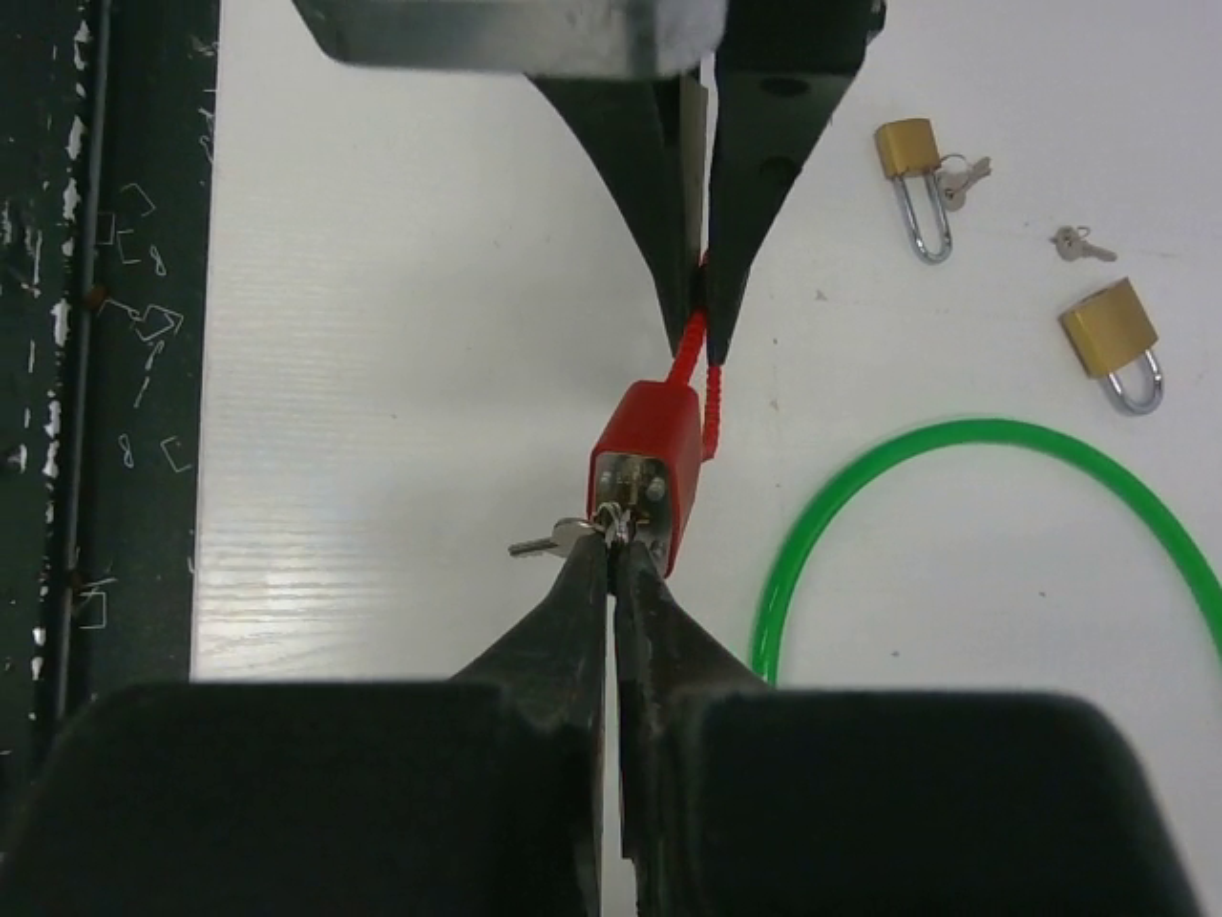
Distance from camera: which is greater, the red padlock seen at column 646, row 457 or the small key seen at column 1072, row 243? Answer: The small key
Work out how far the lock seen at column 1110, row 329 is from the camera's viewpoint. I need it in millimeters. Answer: 395 millimeters
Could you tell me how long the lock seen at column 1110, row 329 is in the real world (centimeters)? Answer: 7.3 centimeters
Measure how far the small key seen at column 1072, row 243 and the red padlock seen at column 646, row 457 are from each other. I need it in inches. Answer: 15.2 inches
